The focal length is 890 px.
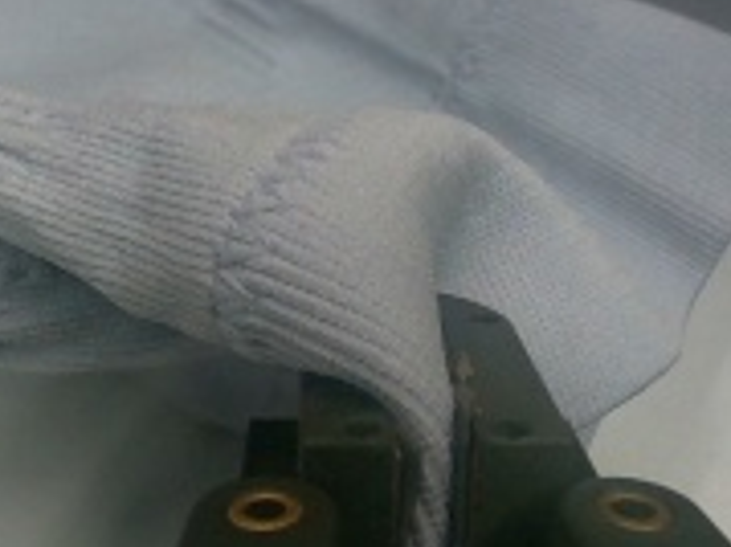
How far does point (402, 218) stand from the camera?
9.8cm

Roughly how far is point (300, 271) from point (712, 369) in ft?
0.402

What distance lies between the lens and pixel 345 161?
9.6 cm

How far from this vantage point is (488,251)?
134mm

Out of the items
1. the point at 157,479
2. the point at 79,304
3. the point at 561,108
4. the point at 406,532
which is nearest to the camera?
the point at 406,532

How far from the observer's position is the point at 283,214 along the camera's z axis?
0.300ft

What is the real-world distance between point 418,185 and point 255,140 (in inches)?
0.81

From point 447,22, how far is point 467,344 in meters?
0.121

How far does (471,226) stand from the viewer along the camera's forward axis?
13.1cm

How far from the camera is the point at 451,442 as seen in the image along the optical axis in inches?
3.45

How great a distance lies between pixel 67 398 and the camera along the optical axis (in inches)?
6.80

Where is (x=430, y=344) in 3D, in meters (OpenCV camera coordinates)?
(0.007, 0.008, 0.092)

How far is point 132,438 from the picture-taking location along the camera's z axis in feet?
0.557

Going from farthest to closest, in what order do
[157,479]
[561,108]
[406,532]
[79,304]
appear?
[561,108] > [157,479] > [79,304] > [406,532]

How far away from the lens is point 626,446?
0.571ft

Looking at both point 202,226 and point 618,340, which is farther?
point 618,340

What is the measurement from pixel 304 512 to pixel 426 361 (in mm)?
24

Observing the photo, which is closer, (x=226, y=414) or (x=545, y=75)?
(x=226, y=414)

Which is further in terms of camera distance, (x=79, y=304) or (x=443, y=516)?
(x=79, y=304)

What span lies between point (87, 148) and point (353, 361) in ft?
0.126

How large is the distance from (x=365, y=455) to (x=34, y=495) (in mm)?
108

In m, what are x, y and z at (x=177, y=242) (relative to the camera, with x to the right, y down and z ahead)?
(-0.020, -0.003, 0.094)

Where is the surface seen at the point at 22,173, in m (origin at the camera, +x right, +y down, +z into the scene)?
(-0.038, -0.011, 0.098)
